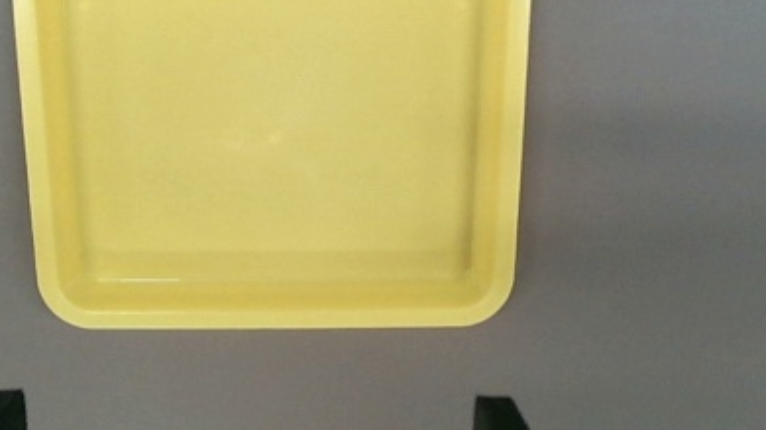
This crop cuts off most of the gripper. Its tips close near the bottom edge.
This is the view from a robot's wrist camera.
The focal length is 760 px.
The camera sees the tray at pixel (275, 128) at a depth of 53.4 centimeters.
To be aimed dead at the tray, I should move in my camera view up.
